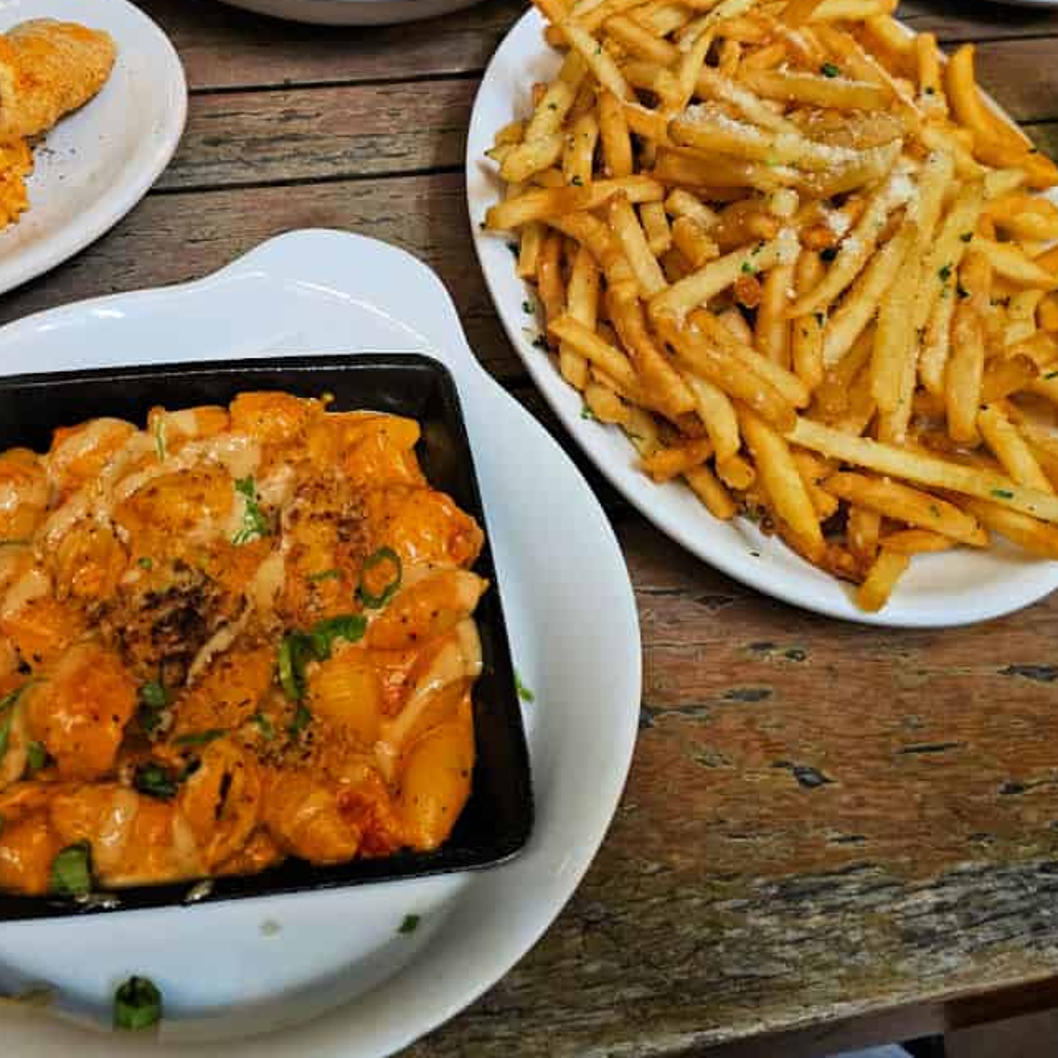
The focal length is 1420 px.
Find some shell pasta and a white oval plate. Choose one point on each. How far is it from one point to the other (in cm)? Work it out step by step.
Shell pasta: pixel (207, 649), depth ≈ 31.3 cm
White oval plate: pixel (738, 540), depth ≈ 36.1 cm
Gap across the image ≈ 13.0 cm
Depth gap = 36.1 − 31.3 = 4.8 cm
Straight-line distance = √(gap across the image² + depth gap²) = √(13.0² + 4.8²) = 13.9 cm
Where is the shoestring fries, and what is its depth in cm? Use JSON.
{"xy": [806, 259], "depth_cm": 39.1}
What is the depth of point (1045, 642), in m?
0.38
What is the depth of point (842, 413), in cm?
37.2
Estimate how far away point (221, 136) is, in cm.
48.6
